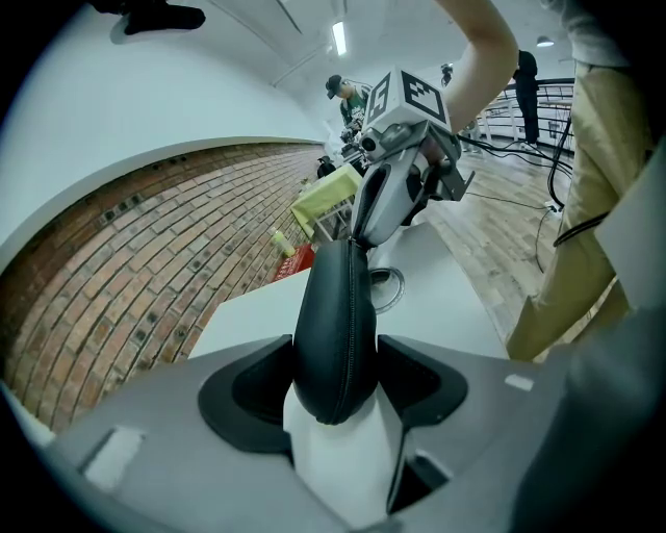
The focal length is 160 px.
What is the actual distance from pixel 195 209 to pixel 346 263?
2.925ft

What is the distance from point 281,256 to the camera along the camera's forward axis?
42.14 inches

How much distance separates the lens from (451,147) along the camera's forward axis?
0.361 ft

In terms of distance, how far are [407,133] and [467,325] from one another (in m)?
0.174

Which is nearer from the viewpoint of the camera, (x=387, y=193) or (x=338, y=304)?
(x=338, y=304)

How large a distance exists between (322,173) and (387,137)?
8.527 ft

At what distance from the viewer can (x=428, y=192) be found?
161mm

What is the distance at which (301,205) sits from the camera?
1337 mm

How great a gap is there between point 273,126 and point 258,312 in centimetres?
196.2

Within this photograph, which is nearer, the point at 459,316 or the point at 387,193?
the point at 459,316

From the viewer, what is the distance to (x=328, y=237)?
1538mm

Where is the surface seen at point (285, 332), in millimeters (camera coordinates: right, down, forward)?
(-69, 99, 204)

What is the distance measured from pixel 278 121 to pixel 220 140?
1.263 m

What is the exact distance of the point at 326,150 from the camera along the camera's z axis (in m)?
3.514

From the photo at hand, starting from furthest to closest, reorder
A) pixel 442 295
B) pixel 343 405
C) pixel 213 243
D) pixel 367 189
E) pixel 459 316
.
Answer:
pixel 213 243 → pixel 367 189 → pixel 442 295 → pixel 459 316 → pixel 343 405

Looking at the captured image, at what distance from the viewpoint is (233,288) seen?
68.8 centimetres

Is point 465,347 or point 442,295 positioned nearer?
point 465,347

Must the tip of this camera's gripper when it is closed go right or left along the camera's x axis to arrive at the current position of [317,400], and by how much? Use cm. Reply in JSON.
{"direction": "left", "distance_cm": 1.9}

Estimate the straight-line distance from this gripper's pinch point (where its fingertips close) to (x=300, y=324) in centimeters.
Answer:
3.5

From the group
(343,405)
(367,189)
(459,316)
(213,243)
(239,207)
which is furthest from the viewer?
(239,207)

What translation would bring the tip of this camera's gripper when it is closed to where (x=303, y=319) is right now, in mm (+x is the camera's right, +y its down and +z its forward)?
(-32, -11, 3)

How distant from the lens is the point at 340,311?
108mm

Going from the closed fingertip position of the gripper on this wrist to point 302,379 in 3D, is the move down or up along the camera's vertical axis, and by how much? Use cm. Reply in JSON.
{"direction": "down", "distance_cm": 2.7}

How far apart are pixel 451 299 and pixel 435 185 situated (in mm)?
126

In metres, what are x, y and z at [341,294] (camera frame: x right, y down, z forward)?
(0.005, 0.024, 0.115)

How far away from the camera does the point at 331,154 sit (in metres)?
3.459

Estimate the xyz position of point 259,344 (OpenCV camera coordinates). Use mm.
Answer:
(-48, 52, 88)
